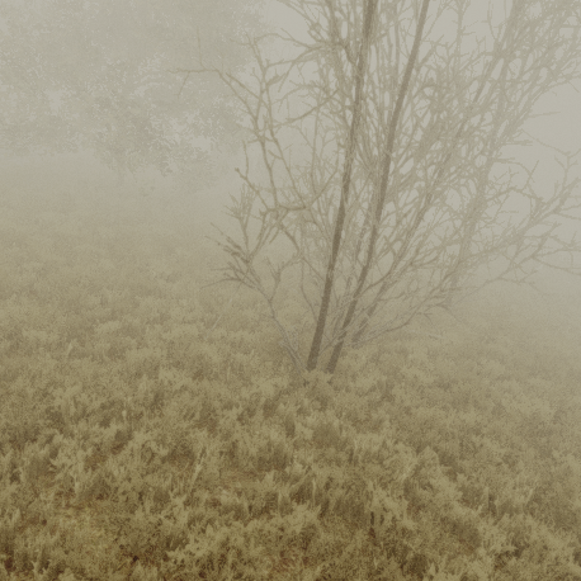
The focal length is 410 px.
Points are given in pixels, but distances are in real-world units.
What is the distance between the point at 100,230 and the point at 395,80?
29.5 feet

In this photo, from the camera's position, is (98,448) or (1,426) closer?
(1,426)

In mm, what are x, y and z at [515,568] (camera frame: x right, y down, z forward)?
(2426, 2959, 4637)

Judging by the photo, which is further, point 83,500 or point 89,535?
point 83,500

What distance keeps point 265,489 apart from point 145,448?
149 centimetres

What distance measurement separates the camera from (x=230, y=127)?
1718 cm

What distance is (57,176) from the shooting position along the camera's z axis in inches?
716

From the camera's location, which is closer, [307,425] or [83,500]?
[83,500]

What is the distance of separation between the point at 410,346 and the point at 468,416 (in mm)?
2550

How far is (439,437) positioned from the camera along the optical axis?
21.2 ft

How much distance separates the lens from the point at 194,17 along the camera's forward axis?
1435 centimetres

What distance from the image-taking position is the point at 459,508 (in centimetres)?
531

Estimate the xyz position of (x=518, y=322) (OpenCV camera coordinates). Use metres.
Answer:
(7.27, 0.98, 12.94)

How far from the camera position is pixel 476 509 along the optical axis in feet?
19.0

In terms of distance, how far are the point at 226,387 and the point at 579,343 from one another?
12.2 metres

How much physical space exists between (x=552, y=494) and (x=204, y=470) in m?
4.64

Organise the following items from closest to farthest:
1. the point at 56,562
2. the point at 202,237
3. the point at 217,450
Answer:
the point at 56,562, the point at 217,450, the point at 202,237

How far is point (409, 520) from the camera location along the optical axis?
4555mm

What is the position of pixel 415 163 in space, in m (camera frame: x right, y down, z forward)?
(2.09, -2.15, 6.55)

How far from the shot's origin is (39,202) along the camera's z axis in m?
14.0

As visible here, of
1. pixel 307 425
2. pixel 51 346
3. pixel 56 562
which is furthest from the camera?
pixel 51 346

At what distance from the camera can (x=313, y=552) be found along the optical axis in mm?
4559

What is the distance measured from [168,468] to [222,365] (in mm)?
2392
